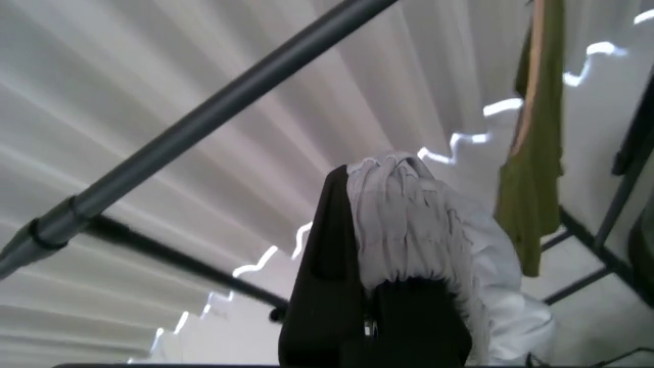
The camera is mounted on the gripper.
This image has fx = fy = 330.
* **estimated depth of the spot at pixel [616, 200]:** 76.7 centimetres.
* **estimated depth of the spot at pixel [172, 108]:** 92.1 centimetres.
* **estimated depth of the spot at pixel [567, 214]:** 108.0 centimetres.
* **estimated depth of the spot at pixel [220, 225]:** 128.2 centimetres.
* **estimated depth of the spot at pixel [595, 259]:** 100.8 centimetres.
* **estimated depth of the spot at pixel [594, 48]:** 130.2 centimetres.
